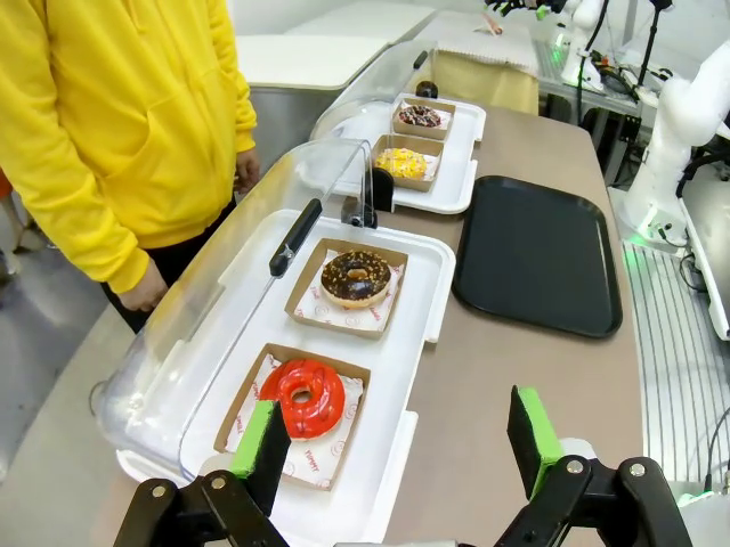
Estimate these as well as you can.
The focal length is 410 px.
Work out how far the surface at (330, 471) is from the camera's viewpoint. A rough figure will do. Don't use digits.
four hundred three millimetres

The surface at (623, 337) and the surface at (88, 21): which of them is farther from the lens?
the surface at (623, 337)

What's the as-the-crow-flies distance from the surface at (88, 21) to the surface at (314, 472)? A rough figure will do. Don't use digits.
five hundred seventy-five millimetres

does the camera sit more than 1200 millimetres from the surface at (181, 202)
no

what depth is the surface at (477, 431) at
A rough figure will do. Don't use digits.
four hundred forty-one millimetres

